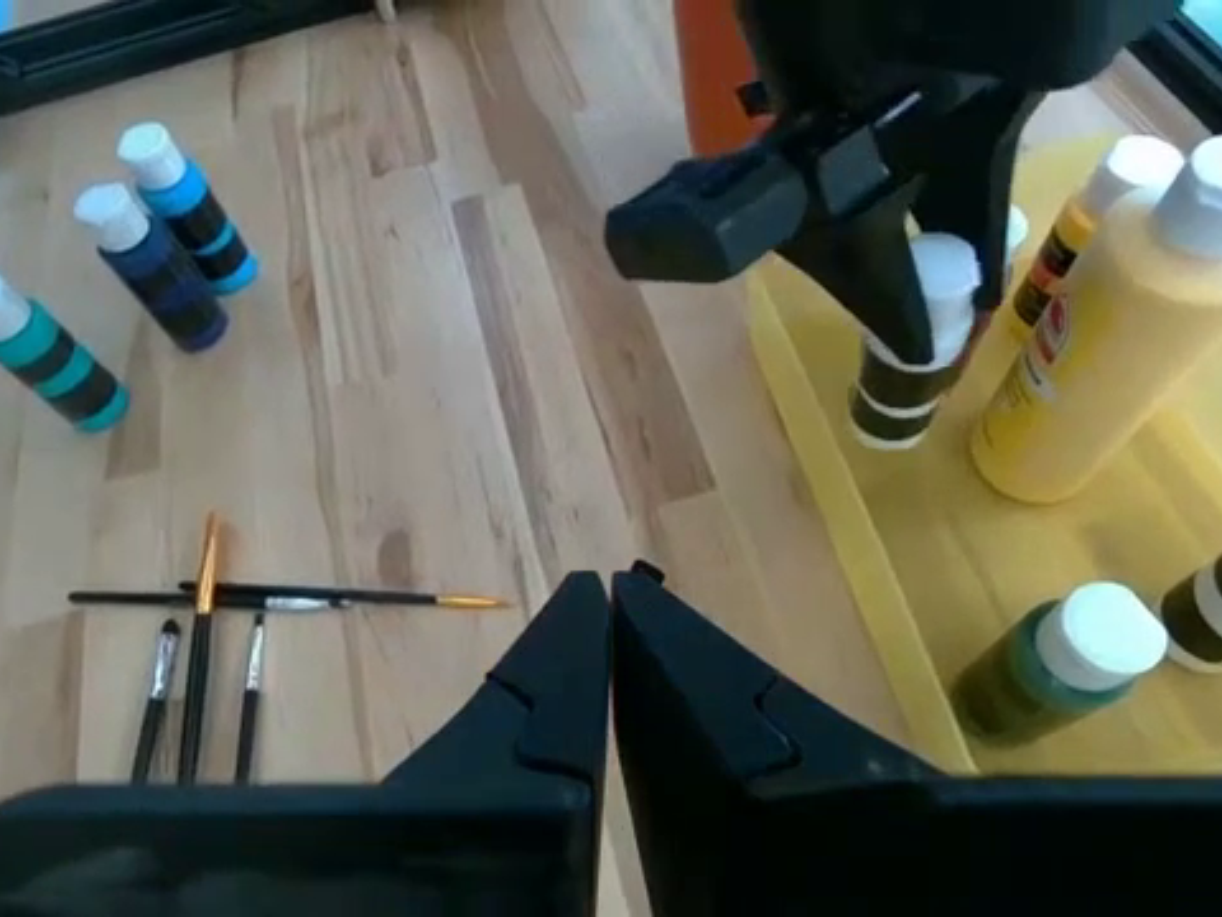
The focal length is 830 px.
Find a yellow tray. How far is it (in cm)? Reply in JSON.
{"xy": [961, 556], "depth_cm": 34.9}
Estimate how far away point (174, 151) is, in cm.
41.7
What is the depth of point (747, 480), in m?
0.381
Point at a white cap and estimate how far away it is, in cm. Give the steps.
Position in the image: (1101, 635)
Edge pixels: (1060, 676), (1142, 603)
Apparent size = √((1142 - 1060)² + (676 - 603)²) = 110 px
Physical size ≈ 3.0 cm
Distance from the camera = focal length × physical size / apparent size = 830 × 3.0 / 110 = 22.6 cm
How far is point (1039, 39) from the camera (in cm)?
18.3
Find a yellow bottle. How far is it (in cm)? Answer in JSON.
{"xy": [1141, 164], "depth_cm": 30.8}
